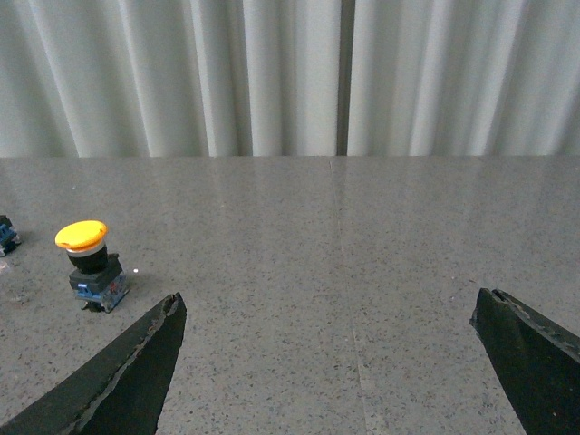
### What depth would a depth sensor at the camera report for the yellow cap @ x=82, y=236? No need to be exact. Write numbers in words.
Two hundred seventy-three millimetres

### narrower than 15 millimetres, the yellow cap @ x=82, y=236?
No

